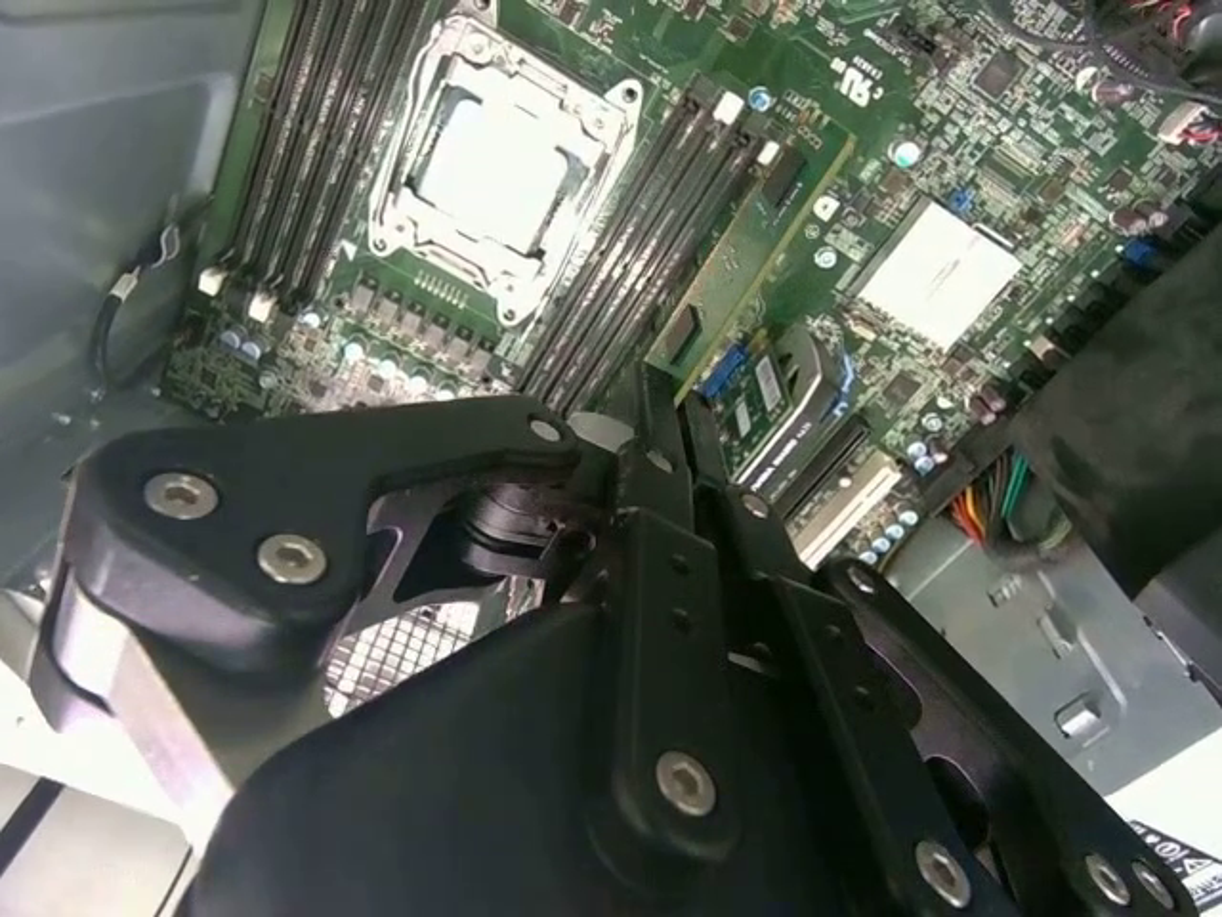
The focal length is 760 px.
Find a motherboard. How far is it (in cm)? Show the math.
Position in the image: (837, 211)
Edge pixels: (234, 126), (1073, 329)
Span in the image = sqrt((1073 - 234)^2 + (329 - 126)^2) = 863 px
Physical span: about 32.2 cm
Distance = focal length * physical span / span in the image = 760 * 32.2 / 863 = 28.4 cm
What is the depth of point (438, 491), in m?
0.096
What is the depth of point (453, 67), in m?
0.252
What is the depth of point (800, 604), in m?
0.097
